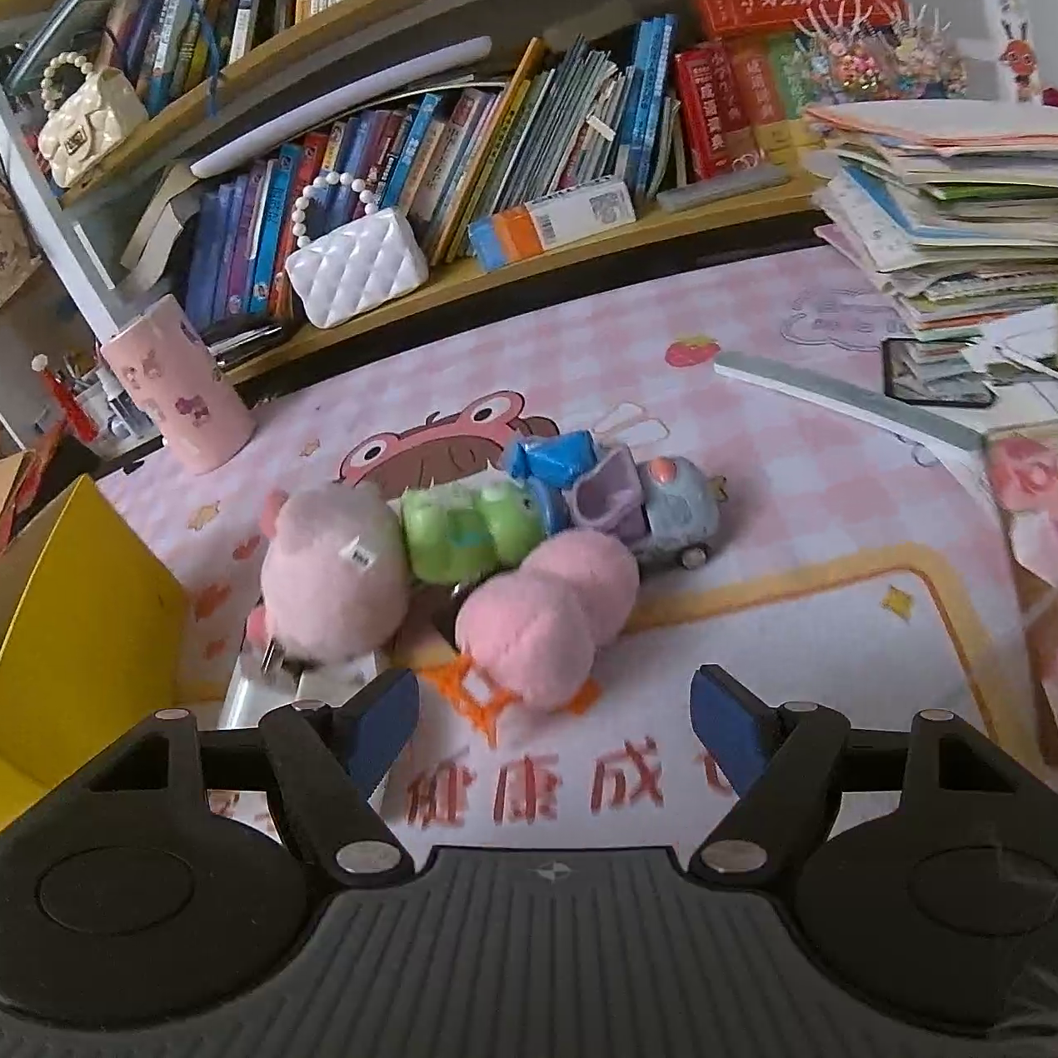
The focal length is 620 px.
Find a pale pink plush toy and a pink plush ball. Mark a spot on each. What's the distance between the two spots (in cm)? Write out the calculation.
Pale pink plush toy: at (333, 566), depth ~ 24.6 cm
Pink plush ball: at (588, 559), depth ~ 23.0 cm
Gap across the image ~ 10.4 cm
Depth gap = 24.6 - 23.0 = 1.6 cm
Distance = sqrt(gap across the image**2 + depth gap**2) = sqrt(10.4**2 + 1.6**2) = 10.5 cm
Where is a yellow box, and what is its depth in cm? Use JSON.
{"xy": [47, 657], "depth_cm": 22.2}
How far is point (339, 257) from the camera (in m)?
0.519
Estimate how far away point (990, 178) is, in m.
0.219
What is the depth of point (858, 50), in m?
0.362
